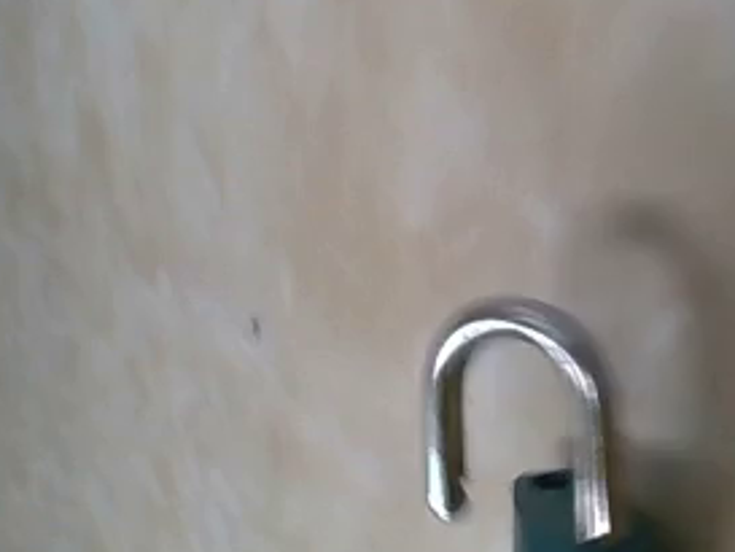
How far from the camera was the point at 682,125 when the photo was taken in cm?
10.0

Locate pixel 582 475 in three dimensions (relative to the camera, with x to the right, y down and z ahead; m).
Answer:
(0.023, 0.021, 0.111)

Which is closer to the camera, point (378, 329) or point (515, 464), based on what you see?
point (515, 464)

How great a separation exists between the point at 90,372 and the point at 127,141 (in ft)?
0.233

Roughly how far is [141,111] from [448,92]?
4.48 inches

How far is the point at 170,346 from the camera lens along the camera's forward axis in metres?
0.232

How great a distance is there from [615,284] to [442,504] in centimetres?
4.5

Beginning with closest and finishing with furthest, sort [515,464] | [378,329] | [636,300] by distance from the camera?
[636,300]
[515,464]
[378,329]

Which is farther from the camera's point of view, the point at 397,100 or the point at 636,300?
the point at 397,100

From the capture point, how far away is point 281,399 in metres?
0.187

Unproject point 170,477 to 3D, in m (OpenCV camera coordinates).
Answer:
(-0.041, 0.043, 0.240)

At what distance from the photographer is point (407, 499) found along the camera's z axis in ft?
0.505

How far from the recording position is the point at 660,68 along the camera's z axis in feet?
0.334

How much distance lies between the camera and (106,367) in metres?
0.273

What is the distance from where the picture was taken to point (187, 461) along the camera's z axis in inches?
9.10

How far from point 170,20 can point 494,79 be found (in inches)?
4.14

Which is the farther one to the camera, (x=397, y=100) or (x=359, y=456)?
(x=359, y=456)

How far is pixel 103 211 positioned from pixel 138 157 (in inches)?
1.21

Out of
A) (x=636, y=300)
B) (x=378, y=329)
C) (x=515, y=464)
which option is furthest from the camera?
(x=378, y=329)

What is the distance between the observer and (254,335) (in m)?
0.194

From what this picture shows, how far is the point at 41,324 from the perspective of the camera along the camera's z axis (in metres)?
0.322

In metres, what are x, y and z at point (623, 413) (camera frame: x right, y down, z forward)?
(0.028, 0.015, 0.112)
